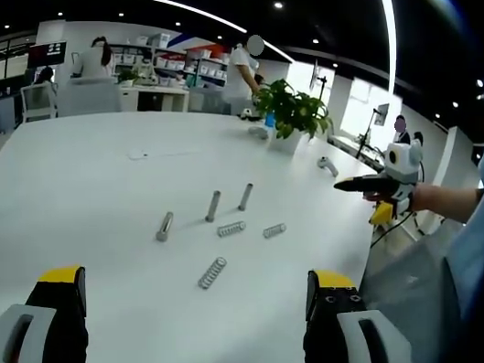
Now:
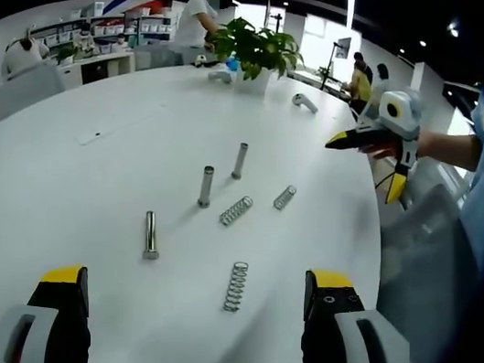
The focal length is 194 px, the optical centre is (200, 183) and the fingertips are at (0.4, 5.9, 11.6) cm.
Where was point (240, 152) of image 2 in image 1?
[246, 189]
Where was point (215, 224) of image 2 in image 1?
[212, 234]
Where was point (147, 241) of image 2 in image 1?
[162, 227]
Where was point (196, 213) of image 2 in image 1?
[201, 224]
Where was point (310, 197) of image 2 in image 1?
[299, 236]
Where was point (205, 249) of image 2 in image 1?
[199, 246]
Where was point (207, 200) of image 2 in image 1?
[212, 217]
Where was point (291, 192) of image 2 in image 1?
[281, 229]
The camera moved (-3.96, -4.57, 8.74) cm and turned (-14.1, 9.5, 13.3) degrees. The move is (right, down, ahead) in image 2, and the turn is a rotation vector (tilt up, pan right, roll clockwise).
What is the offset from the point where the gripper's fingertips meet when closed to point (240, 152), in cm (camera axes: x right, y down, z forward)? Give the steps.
Same point in image 1: (246, 189)
Lens distortion: small
Corrected for the turn = (246, 189) rotated by (14.1, -9.5, -13.3) degrees = (209, 134)
Parallax in x = 209 - 240 = -31 px
Pixels from centre = 209 - 200 = 9 px
Depth = (focal length * move right - pixels from centre * move ahead) / parallax = (194 * (-3.96) - 9 * 8.74) / (-31) = (-768.24 - 78.66) / (-31) = -846.9 / (-31) = 27.3 cm
Right of the camera ~ 5.7 cm
Down from the camera ~ -4.5 cm
From the fingertips = (right, down, depth) - fingertips = (5.7, -4.5, 27.3) - (0.4, 5.9, 11.6) = (5.3, -10.4, 15.7) cm
If I closed now, would that point be between the fingertips? no
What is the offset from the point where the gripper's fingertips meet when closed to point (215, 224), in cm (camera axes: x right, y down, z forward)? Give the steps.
Same point in image 1: (212, 234)
Lens distortion: small
Corrected for the turn = (212, 234) rotated by (14.1, -9.5, -13.3) degrees = (186, 185)
Parallax in y = 185 - 224 = -39 px
Pixels from centre = 185 - 183 = 2 px
Depth = (focal length * move down - pixels from centre * move ahead) / parallax = (194 * (-4.57) - 2 * 8.74) / (-39) = (-886.58 - 17.48) / (-39) = -904.06 / (-39) = 23.2 cm
Right of the camera ~ 1.8 cm
Down from the camera ~ 5.1 cm
From the fingertips = (right, down, depth) - fingertips = (1.8, 5.1, 23.2) - (0.4, 5.9, 11.6) = (1.4, -0.8, 11.6) cm
If I closed now, would that point be between the fingertips? no
